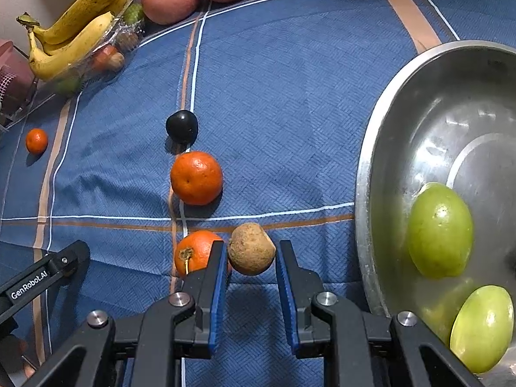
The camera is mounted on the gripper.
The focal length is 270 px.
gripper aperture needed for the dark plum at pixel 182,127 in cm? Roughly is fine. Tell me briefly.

Approximately 3 cm.

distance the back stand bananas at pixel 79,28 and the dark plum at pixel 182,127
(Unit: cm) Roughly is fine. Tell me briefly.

Looks like 25 cm.

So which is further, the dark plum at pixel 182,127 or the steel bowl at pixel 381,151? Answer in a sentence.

That would be the dark plum.

